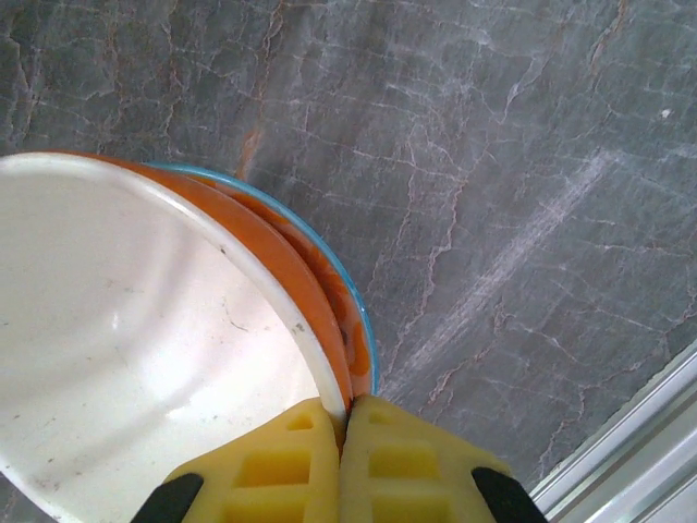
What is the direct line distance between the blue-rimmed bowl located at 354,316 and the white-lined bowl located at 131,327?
7.1cm

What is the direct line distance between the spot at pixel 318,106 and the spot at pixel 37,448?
14.1cm

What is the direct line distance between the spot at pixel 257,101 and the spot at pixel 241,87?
0.8cm

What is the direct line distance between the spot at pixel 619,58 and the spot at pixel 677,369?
12.8cm

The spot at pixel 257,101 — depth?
16.1cm

